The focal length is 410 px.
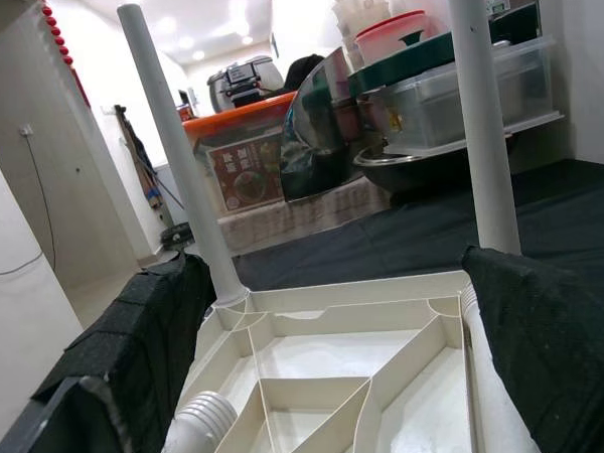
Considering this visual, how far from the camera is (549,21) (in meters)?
0.742

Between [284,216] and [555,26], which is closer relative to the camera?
[555,26]

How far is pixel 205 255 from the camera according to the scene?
51.7 centimetres

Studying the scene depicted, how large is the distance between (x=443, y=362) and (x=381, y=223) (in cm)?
40.8

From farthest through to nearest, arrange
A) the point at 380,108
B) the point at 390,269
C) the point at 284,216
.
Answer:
the point at 284,216 > the point at 380,108 > the point at 390,269

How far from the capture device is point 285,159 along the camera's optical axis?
1.115 m

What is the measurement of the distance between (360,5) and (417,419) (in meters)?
1.314

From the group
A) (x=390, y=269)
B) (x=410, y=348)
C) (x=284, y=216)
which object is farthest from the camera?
(x=284, y=216)

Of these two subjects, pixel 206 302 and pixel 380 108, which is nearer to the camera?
pixel 206 302

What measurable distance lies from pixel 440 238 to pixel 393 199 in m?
0.359

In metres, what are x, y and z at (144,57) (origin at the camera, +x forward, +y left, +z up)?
(0.455, 0.173, 0.186)

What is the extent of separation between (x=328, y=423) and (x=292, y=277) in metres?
0.335

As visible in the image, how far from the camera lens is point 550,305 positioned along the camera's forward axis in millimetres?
67

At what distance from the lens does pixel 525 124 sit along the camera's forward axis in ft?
2.451

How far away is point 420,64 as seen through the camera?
0.772 metres

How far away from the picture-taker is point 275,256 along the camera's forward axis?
29.10 inches

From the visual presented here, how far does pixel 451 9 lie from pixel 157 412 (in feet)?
1.266

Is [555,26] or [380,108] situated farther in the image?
[380,108]

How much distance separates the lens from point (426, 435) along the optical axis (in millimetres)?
289

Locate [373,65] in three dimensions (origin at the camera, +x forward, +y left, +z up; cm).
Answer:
(82.2, -14.5, 32.4)

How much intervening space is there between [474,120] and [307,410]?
29.1cm

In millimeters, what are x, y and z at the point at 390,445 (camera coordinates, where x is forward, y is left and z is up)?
(289, -62, -155)

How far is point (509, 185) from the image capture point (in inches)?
14.91
